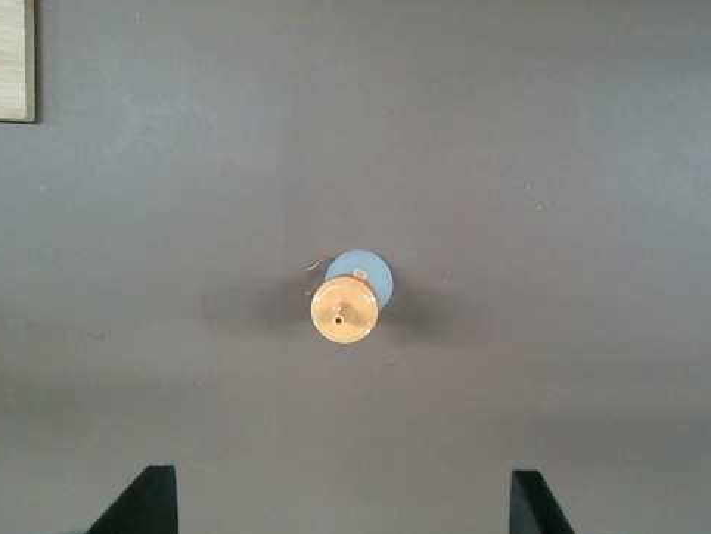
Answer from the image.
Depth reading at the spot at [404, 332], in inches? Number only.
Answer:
23.8
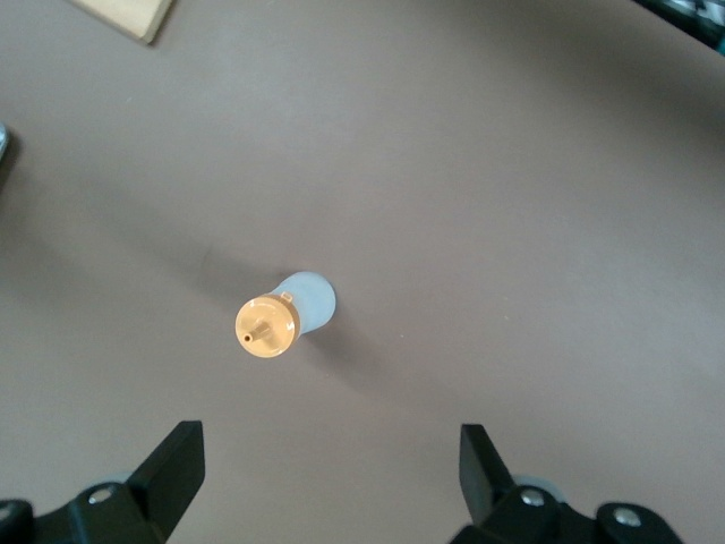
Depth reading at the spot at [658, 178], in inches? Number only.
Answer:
18.7
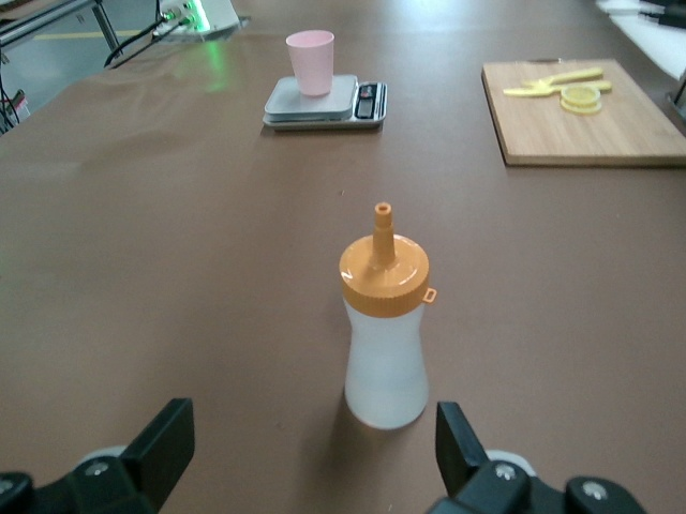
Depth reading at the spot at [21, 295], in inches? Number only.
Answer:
18.5
